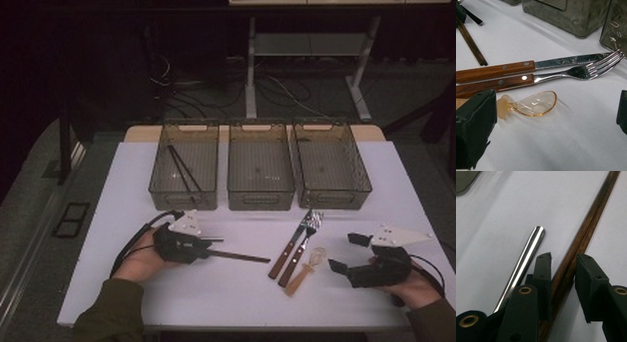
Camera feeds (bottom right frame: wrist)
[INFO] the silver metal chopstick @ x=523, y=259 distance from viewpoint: 0.118 meters
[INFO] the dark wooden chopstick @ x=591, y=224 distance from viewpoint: 0.129 meters
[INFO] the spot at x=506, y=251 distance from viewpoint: 0.123 meters
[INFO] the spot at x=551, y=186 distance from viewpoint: 0.150 meters
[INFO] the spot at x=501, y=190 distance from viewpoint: 0.150 meters
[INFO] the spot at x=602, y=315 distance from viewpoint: 0.073 meters
